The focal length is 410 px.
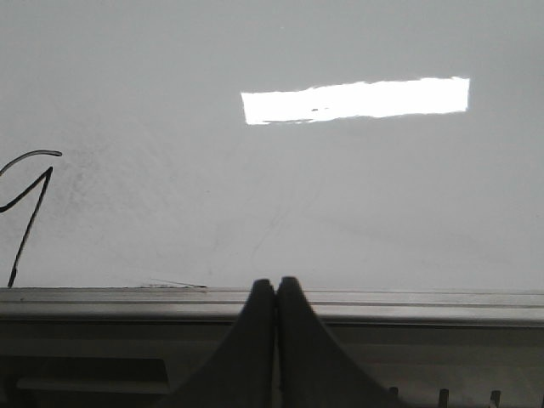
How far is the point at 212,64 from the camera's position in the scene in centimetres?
33.7

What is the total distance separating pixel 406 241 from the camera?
0.277 meters

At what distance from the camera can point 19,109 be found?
351mm

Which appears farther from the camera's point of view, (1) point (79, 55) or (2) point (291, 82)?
(1) point (79, 55)

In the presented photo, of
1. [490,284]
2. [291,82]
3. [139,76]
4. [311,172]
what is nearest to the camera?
[490,284]

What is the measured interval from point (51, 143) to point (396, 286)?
286 mm

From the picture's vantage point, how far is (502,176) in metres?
0.279

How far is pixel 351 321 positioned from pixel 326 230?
61 millimetres

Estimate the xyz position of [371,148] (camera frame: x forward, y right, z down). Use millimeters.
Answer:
(298, 69, -33)

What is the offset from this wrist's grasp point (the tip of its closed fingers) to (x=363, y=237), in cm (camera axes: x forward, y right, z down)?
(16.5, 5.9, -0.3)

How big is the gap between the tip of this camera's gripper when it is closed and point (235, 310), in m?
0.167

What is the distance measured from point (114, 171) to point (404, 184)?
216 mm

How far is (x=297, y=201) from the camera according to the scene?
0.970 feet

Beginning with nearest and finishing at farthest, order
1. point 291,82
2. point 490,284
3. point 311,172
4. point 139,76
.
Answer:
point 490,284
point 311,172
point 291,82
point 139,76

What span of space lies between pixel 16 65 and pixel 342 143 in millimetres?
290

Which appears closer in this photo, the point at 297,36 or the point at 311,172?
the point at 311,172

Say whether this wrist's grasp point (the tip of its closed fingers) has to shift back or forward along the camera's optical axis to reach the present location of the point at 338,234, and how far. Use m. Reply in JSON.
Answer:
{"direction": "forward", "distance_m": 0.168}

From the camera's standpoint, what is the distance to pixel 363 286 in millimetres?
274

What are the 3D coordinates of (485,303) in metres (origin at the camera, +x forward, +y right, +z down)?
(0.260, 0.130, 0.067)

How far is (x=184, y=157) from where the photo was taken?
12.52 inches

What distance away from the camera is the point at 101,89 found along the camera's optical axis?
0.346 m

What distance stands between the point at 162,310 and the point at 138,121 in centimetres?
14.9

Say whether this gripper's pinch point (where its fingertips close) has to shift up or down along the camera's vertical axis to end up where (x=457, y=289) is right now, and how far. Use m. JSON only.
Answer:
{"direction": "down", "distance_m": 0.028}

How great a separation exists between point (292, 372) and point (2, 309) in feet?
1.006

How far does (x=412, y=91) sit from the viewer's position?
1.000 ft

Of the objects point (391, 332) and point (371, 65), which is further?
point (371, 65)

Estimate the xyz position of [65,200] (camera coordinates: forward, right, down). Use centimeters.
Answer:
(32.2, -16.2, 0.4)
